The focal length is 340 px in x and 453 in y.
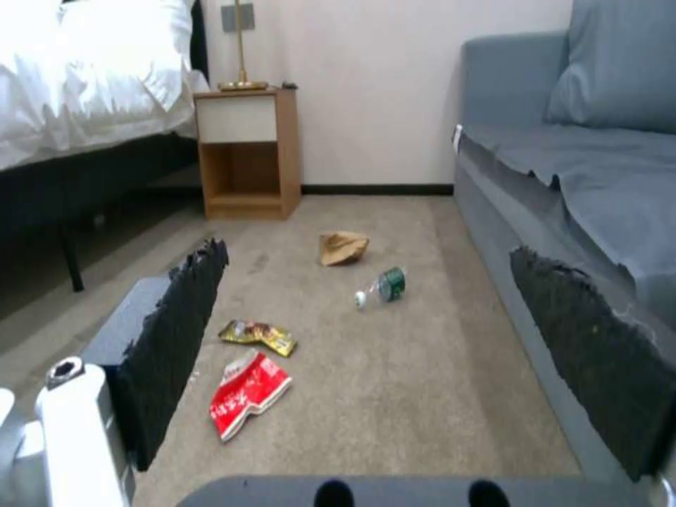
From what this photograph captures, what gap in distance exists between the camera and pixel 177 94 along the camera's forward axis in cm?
133.4

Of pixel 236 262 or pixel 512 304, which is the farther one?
pixel 236 262

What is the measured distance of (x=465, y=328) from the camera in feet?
2.82

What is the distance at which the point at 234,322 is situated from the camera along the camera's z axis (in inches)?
35.29

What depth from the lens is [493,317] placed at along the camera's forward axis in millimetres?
894

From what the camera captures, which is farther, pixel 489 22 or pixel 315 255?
pixel 489 22

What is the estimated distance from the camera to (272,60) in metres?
1.81

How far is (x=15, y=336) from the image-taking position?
882 millimetres

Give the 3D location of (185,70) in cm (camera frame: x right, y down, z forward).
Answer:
(-62.2, -56.2, 138.2)

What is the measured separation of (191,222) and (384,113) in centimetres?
104.8

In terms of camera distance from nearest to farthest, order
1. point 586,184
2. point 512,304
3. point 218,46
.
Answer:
point 586,184
point 512,304
point 218,46

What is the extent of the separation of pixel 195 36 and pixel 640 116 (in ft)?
6.31

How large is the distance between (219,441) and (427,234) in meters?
1.01

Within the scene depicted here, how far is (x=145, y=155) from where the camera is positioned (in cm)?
134.9

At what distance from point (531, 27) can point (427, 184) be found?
2.351ft

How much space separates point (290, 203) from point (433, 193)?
0.77 meters

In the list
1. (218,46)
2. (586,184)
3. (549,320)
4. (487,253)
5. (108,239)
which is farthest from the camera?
(218,46)

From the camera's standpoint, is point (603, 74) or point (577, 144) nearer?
point (577, 144)

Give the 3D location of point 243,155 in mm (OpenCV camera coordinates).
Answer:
(-515, -405, 1848)

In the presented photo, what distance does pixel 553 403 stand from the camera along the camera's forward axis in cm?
62.9

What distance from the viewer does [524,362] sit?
2.449 feet

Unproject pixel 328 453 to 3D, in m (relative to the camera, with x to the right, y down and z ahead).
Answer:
(-0.017, 0.253, 0.577)

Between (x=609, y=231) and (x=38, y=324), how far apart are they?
50.09 inches
